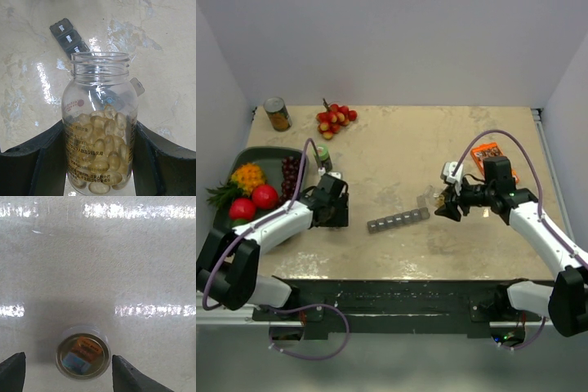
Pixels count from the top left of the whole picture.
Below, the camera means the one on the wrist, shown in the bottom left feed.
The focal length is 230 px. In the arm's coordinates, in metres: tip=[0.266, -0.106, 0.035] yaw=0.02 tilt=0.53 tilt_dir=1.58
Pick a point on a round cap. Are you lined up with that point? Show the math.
Round cap: pixel (83, 352)
Spot straight below the gripper: (68, 354)
Offset right in the image ≈ 0.010 m
Offset up in the image ≈ 0.002 m
Image right, in the arm's axes = (cos(yaw), sin(yaw)) = (cos(0.02), sin(0.02)) = (1.000, 0.020)
Image up, in the arm's axes = (-sin(yaw), cos(yaw)) = (-0.020, 1.000)
Move = offset right · image right + offset up · image up = 0.010 · (1.000, 0.020) + 0.002 · (-0.020, 1.000) = (0.010, 0.002) m
Target = tip + move = (0.266, -0.106) + (0.010, 0.002) = (0.276, -0.104) m
Distance to move = √(0.010² + 0.002²) = 0.010 m
Lined up (within 0.02 m)? 0.010 < 0.02, so yes
